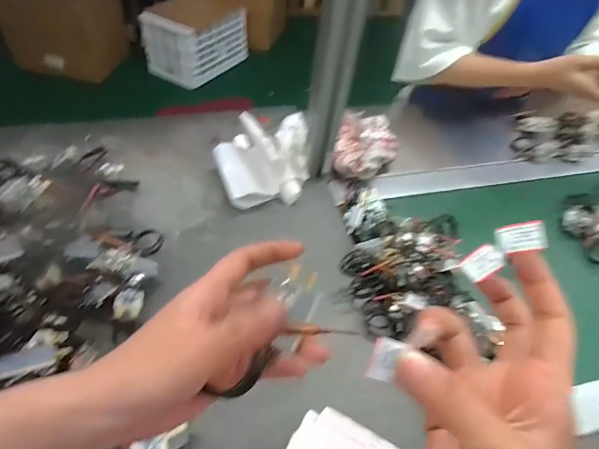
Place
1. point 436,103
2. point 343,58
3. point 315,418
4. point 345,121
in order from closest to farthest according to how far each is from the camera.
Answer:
point 315,418, point 343,58, point 345,121, point 436,103

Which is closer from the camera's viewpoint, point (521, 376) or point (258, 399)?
point (521, 376)

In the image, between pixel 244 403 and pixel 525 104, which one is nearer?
pixel 244 403

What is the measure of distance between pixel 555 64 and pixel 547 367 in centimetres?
61.8

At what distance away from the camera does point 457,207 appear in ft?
2.80

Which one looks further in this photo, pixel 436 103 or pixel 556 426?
pixel 436 103

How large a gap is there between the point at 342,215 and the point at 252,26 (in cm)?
218.9

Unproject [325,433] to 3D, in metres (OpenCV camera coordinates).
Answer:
(0.022, 0.184, 0.331)

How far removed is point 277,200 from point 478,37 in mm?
492

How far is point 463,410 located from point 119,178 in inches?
22.70

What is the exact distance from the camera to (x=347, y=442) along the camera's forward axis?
1.077 feet

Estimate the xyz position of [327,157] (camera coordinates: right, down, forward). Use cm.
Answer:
(4.5, -10.8, 60.2)

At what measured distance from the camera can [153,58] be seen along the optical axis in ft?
6.93

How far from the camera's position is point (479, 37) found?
698 mm

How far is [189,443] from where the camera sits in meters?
0.36

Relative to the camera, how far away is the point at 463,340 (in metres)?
0.21

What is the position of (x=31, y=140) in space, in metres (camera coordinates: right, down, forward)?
(-0.438, -0.137, 0.616)

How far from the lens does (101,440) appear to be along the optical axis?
7.34 inches

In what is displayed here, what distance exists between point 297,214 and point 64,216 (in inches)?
12.28

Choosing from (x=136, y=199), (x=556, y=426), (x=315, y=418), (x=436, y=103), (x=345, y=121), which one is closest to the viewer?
(x=556, y=426)

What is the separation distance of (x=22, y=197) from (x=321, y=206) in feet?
1.24

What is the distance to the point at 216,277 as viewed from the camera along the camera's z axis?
0.726 ft

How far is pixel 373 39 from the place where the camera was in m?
1.15
